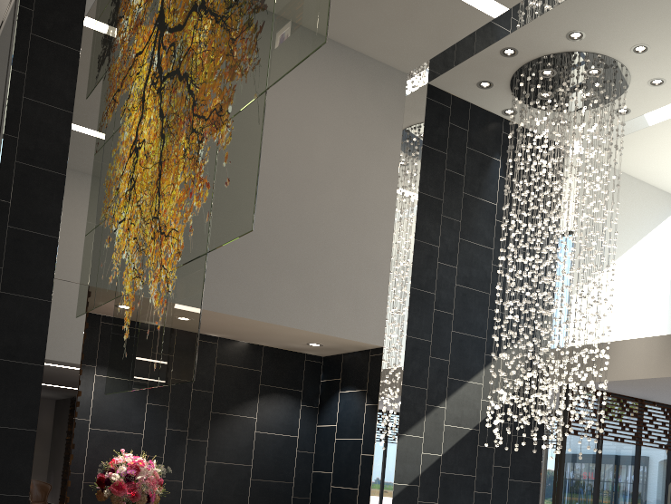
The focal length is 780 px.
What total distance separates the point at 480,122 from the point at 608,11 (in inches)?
88.9

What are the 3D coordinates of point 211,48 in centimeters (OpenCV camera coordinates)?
(-58, -92, 398)

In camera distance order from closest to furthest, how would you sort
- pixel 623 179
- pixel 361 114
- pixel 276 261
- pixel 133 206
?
pixel 133 206
pixel 276 261
pixel 361 114
pixel 623 179

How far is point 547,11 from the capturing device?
816cm

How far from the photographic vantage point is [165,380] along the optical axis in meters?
3.66

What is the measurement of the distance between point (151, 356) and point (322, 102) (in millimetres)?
5384

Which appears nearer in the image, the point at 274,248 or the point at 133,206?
the point at 133,206

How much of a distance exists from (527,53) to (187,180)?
593cm

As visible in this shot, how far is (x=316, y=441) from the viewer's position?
369 inches

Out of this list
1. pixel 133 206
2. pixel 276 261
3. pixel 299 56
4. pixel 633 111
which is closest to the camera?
pixel 299 56

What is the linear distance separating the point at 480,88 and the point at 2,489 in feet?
22.1

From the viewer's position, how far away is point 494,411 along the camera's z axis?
9.34 metres

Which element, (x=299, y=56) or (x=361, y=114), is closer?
(x=299, y=56)

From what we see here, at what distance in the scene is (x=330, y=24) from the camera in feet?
28.8

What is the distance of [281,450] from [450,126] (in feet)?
14.2

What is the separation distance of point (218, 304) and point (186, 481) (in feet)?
7.27

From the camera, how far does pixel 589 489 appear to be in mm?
9996

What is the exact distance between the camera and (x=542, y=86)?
945 centimetres

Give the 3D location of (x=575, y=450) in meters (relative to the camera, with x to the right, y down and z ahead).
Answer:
(3.18, 2.58, 9.97)

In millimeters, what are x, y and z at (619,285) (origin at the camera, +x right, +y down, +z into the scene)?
(3973, 467, 10982)

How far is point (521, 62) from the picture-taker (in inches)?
356

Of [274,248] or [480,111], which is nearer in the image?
[274,248]

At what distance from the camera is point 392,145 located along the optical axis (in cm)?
922
